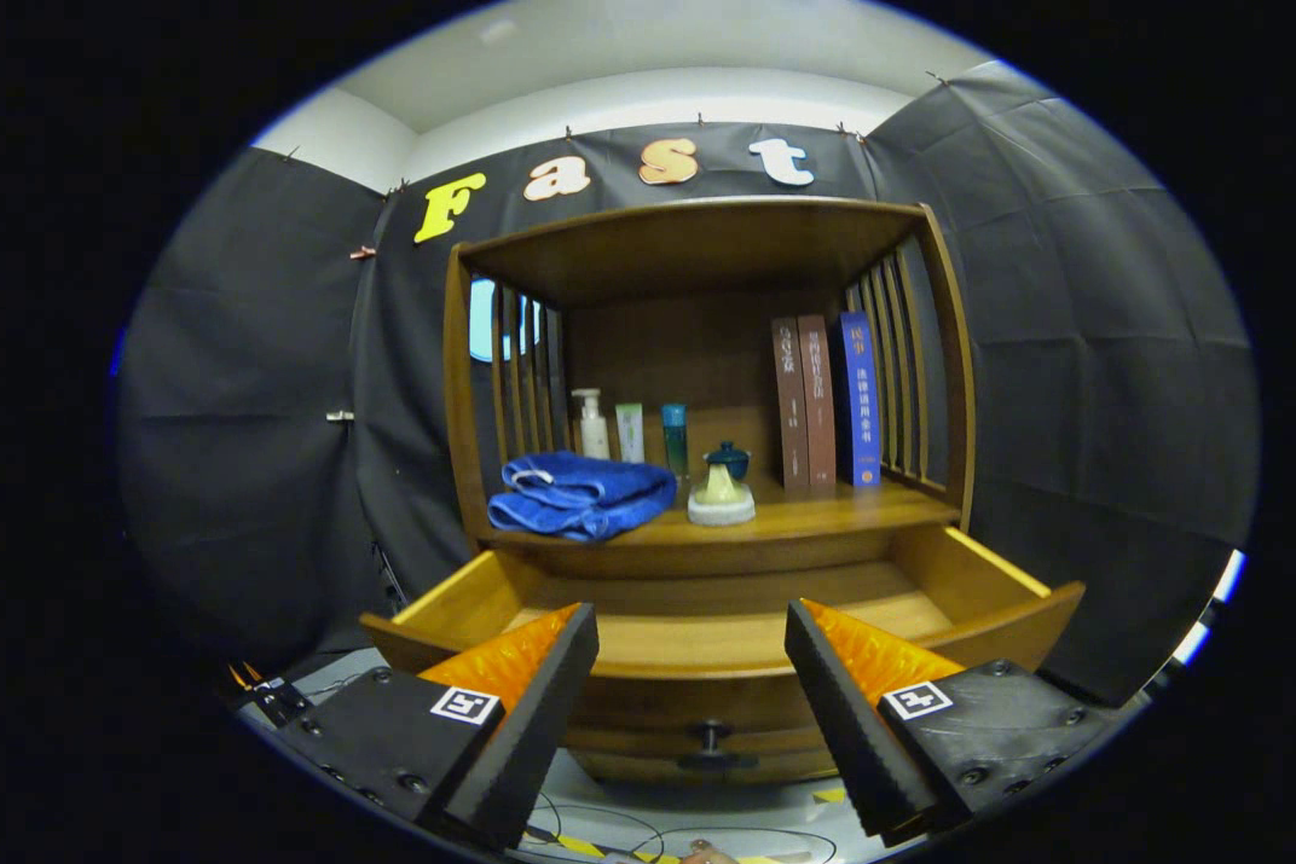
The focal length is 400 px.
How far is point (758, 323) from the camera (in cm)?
66.5
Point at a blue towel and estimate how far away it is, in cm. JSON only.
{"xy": [583, 499], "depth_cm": 40.3}
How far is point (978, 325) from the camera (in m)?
0.77
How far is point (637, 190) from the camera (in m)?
0.99
